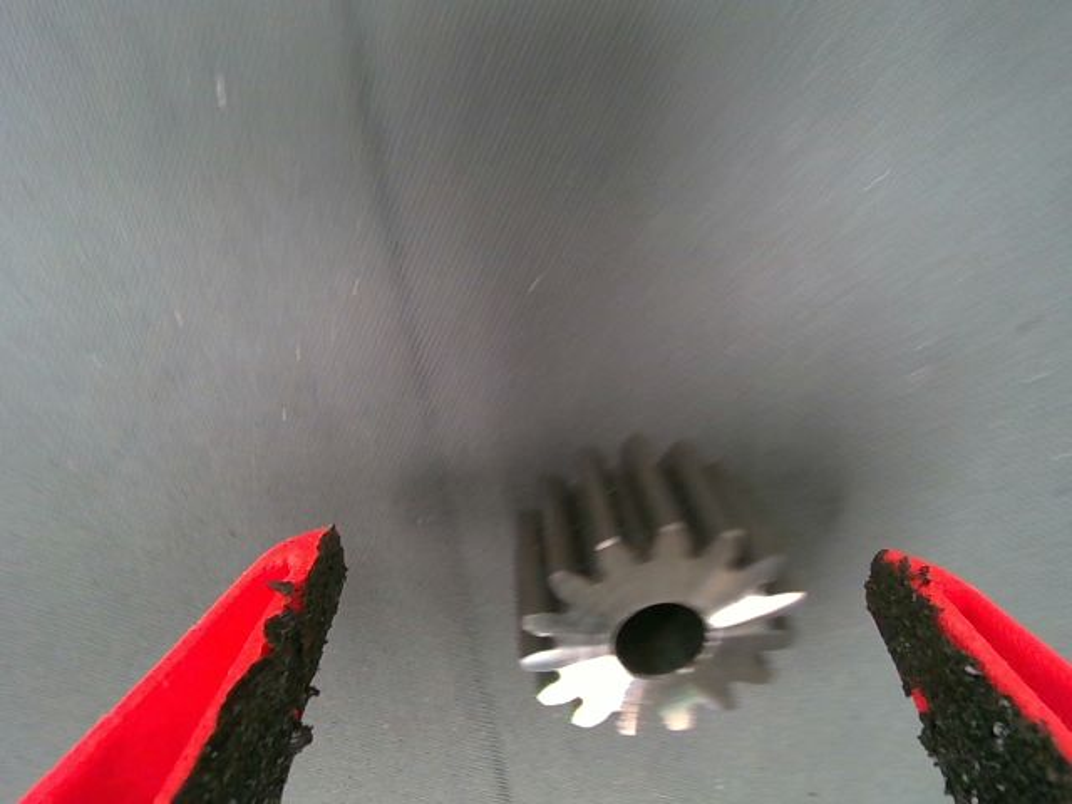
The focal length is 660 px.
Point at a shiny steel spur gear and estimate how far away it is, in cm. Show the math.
Pixel: (620, 637)
Opposite edges: (573, 486), (707, 706)
Span in pixels = √((707 − 573)² + (706 − 486)²) = 258 px
Actual span ≈ 3.9 cm
Distance from the camera = focal length × actual span ÷ span in pixels = 660 × 3.9 ÷ 258 = 10.0 cm
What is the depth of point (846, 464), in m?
0.116
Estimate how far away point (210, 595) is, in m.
0.115
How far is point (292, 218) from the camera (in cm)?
8.8
